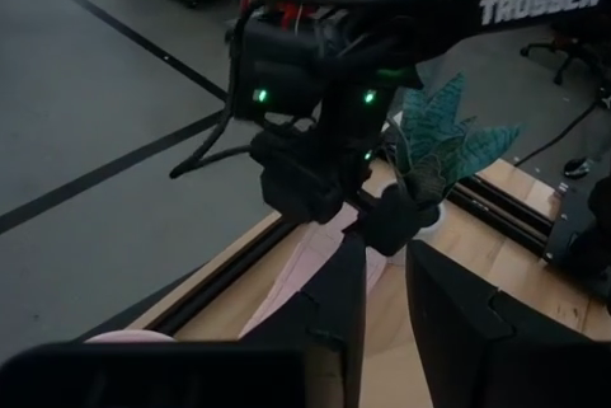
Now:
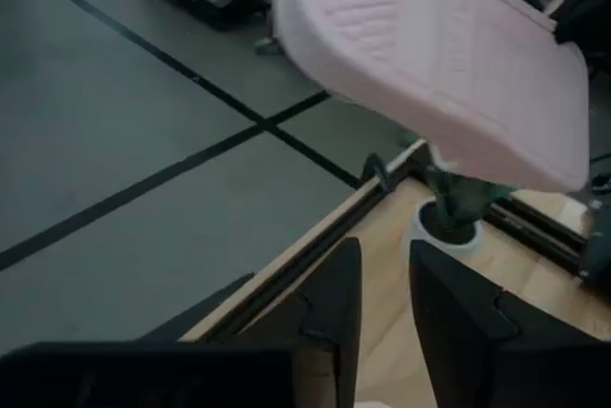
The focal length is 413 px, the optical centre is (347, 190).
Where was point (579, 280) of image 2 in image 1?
[544, 262]
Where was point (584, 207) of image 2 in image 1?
[552, 190]
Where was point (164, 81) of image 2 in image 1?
[132, 61]
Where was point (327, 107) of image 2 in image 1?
hidden
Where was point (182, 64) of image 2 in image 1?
[151, 42]
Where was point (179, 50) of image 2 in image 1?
[149, 28]
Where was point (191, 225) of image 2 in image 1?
[160, 209]
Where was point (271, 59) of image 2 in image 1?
hidden
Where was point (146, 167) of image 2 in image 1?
[113, 149]
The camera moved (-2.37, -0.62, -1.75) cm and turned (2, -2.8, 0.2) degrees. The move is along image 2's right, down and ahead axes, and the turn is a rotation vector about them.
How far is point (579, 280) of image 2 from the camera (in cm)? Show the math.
Match in image 1: (544, 262)
Lens distortion: small
Without the rotation = (544, 262) rotated by (-2, 2.8, -0.2) degrees = (571, 278)
Disparity in x = 571 − 579 = -8 px, too small to triangulate
Estimated depth ≈ 62.5 cm
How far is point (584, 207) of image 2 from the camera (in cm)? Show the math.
Match in image 1: (552, 190)
Lens distortion: small
Without the rotation = (552, 190) rotated by (-2, 2.8, -0.2) degrees = (578, 204)
Disparity in x = 578 − 584 = -6 px, too small to triangulate
Estimated depth ≈ 75.6 cm
